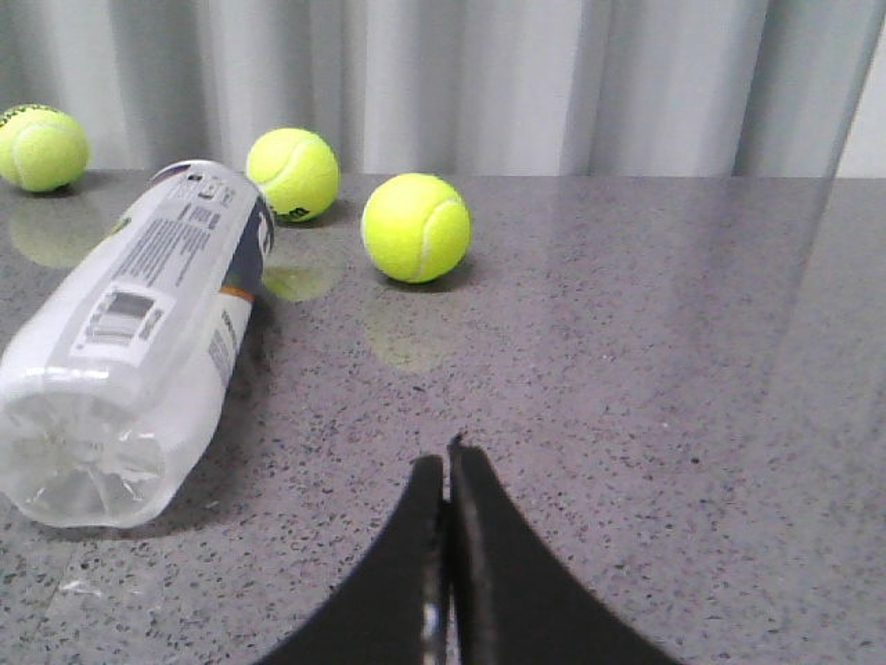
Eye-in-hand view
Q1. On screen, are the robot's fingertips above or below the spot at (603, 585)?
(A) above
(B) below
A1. (A)

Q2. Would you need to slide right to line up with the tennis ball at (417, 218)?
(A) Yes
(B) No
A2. (B)

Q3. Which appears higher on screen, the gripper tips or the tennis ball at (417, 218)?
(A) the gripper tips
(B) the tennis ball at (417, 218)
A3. (B)

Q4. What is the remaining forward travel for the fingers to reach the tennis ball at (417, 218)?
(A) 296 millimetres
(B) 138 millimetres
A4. (A)

